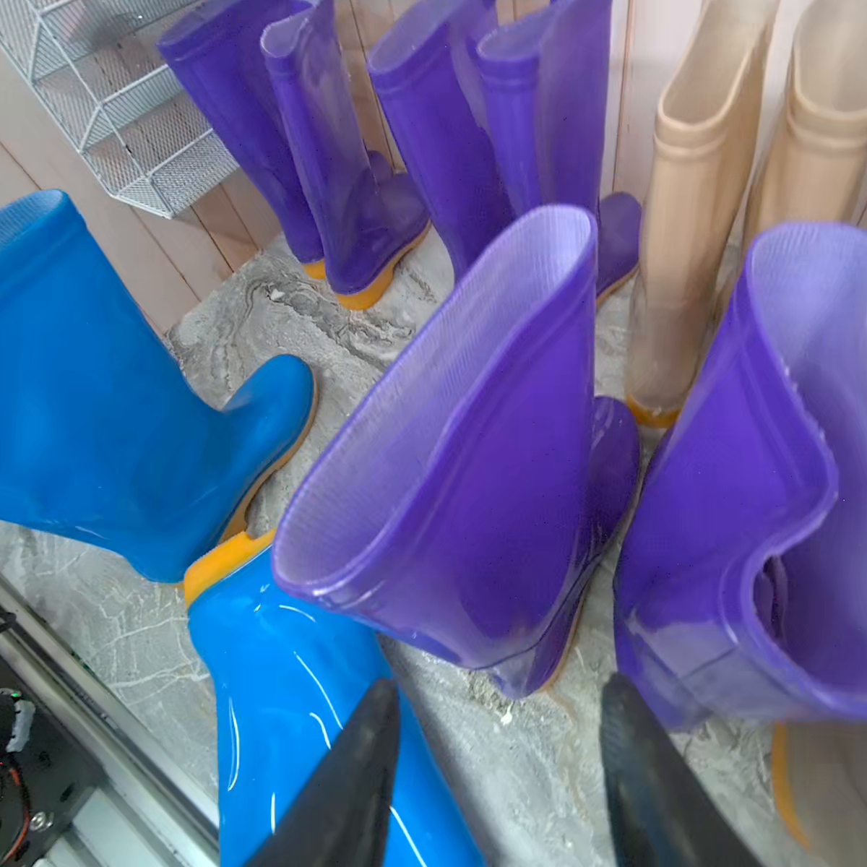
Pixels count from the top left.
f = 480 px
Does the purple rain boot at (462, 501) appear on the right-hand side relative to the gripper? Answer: no
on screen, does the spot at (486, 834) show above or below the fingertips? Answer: below
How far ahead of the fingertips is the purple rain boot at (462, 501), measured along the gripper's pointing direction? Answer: 7.4 cm
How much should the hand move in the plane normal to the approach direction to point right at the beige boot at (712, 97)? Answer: 11.3 cm to the right, 12.1 cm up
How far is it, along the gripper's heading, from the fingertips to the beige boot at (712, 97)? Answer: 25.4 cm
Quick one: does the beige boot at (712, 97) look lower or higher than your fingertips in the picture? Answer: higher
